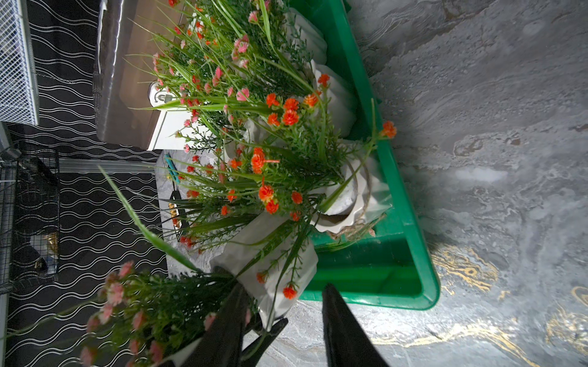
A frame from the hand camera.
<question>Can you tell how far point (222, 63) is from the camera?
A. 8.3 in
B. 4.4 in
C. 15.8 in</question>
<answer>A.</answer>
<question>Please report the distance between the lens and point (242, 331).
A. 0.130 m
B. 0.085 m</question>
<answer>B.</answer>
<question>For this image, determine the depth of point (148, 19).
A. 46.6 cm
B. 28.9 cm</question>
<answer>B.</answer>
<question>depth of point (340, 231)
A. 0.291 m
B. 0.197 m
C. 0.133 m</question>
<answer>B.</answer>
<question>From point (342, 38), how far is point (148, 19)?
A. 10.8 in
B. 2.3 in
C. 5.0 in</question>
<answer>A.</answer>
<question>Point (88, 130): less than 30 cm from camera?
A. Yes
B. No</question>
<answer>B.</answer>
